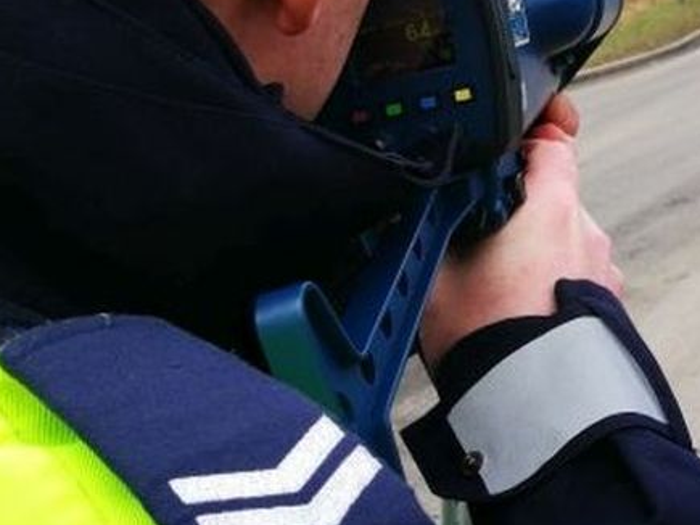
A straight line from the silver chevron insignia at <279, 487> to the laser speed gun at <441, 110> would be 28 centimeters long.
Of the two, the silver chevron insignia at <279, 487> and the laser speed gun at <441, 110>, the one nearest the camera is the silver chevron insignia.
